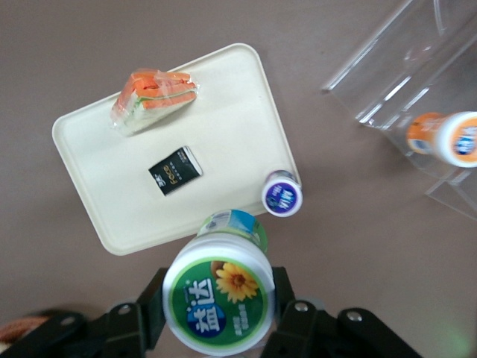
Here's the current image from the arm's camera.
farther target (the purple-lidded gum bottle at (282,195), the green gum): the purple-lidded gum bottle
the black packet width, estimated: 0.053 meters
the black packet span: 0.074 meters
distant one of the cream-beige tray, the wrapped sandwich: the cream-beige tray
